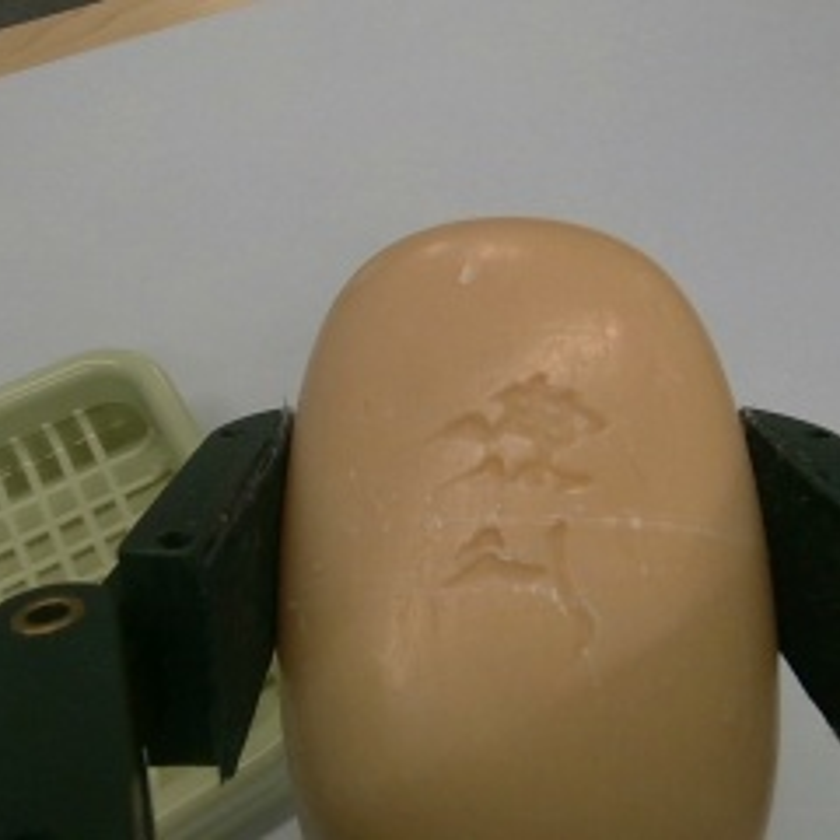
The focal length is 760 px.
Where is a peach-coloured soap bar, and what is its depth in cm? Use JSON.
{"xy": [530, 621], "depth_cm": 7.1}
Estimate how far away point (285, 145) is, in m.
0.307
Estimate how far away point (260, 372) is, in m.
0.243
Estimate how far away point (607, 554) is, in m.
0.074
